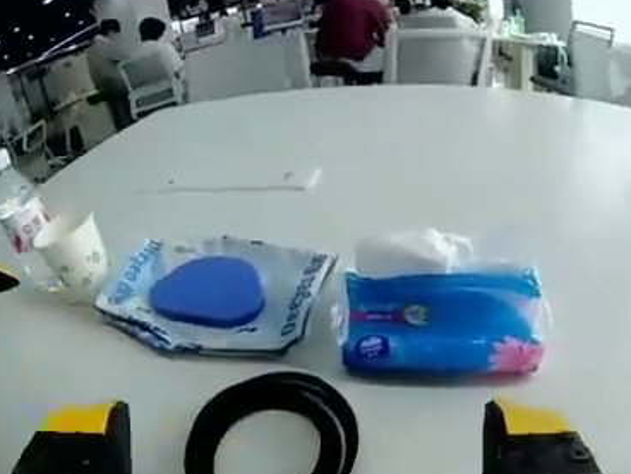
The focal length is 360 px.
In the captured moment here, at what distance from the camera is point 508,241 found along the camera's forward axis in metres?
0.34

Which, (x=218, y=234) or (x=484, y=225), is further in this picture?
(x=218, y=234)

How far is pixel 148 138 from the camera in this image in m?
0.86

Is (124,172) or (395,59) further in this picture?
(395,59)

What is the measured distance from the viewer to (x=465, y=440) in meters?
0.19

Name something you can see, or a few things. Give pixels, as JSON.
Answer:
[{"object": "cable", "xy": [271, 454]}]

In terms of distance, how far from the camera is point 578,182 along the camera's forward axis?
43.2 cm

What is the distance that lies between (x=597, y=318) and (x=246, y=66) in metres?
1.35

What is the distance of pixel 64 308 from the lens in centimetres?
33.3

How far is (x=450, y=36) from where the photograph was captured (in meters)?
1.13

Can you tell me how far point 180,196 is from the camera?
0.52 meters

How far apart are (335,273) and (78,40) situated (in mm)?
5913

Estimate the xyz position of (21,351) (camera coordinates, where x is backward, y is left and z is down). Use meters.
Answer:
(-0.280, 0.314, 0.122)

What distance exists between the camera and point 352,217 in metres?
0.41

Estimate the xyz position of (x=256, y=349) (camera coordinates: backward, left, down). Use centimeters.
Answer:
(-26.0, 4.4, 8.4)

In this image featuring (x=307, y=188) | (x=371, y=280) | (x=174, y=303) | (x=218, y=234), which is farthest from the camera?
(x=307, y=188)

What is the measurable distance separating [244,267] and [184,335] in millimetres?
86

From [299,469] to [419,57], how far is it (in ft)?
4.42
